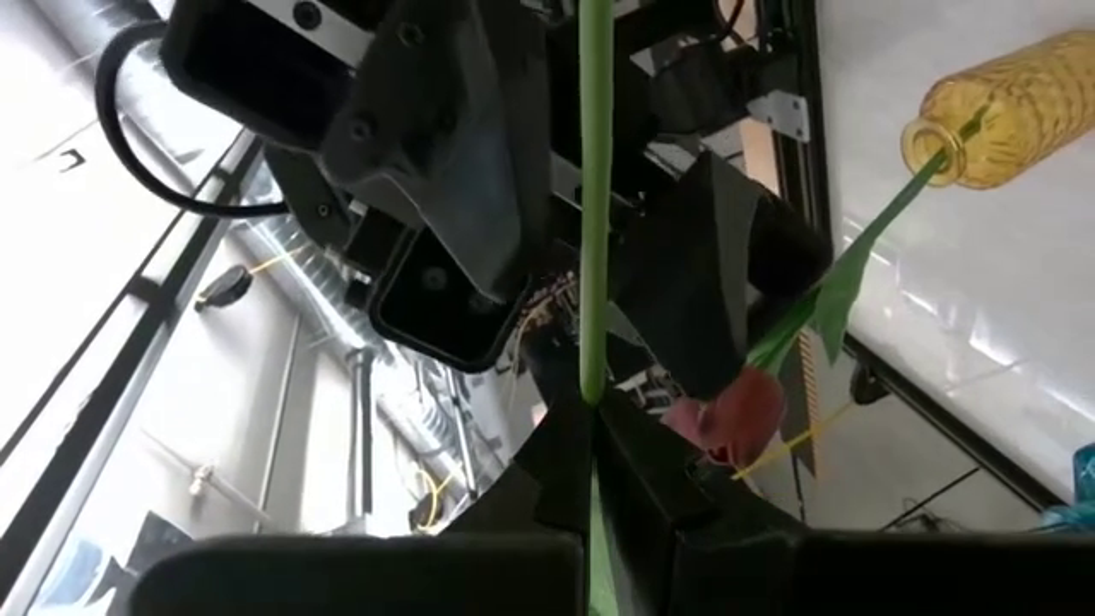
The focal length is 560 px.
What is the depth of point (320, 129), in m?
0.144
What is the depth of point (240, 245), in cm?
416.7
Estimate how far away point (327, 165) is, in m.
0.130
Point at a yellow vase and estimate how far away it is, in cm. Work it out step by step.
Position in the image: (1032, 84)
Endpoints: (986, 62), (1026, 167)
Apparent span = √((1026 − 986)² + (167 − 62)²) = 112 px
Actual span ≈ 6.4 cm
Depth = focal length × actual span ÷ apparent span = 560 × 6.4 ÷ 112 = 32.0 cm
